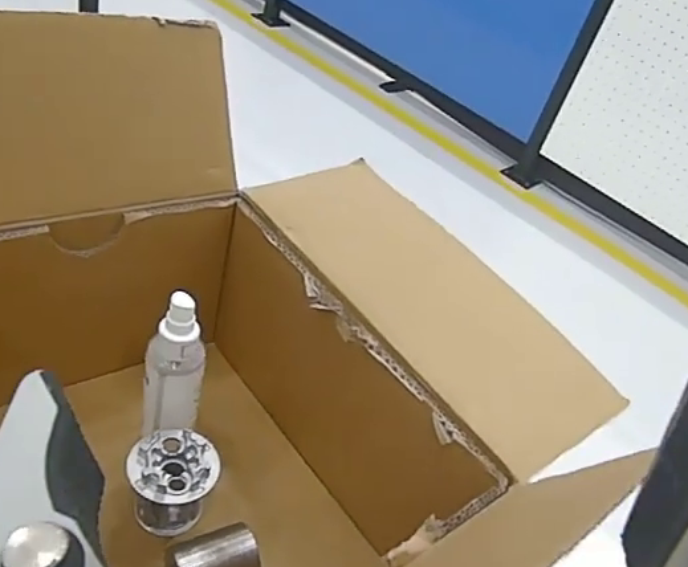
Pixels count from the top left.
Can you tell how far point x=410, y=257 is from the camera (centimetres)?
I'd say 45.8 cm.
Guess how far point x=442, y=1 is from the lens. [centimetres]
It's roughly 260.6 cm from the lens.
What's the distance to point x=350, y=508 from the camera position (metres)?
I'd estimate 0.464 m.
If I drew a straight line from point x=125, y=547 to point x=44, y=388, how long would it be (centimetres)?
It's about 36.1 cm.
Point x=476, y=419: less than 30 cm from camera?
no
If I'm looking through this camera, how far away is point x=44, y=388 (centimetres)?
Its depth is about 11.0 cm.
